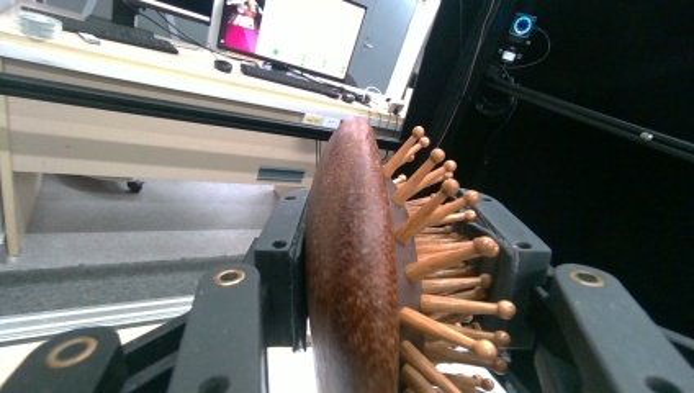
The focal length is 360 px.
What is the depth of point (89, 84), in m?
1.025
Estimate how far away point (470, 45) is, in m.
1.262
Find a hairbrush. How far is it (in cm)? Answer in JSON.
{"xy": [356, 271], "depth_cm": 7.0}
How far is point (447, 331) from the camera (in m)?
0.077
